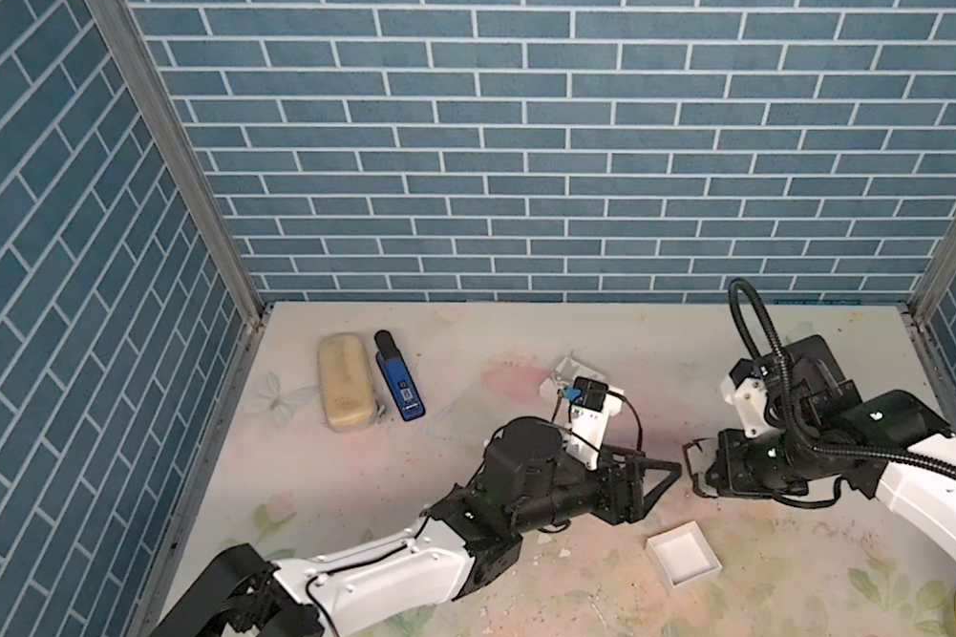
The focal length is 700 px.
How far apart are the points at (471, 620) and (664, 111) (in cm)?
73.5
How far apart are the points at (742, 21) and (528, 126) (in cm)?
31.3
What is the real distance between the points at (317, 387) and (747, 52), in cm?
78.4
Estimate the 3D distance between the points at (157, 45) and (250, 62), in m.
0.114
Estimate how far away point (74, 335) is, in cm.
80.8
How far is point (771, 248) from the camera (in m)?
1.183
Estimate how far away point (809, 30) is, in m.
0.907
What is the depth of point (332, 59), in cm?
93.1
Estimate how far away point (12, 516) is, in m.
0.722
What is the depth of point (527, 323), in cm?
122.6
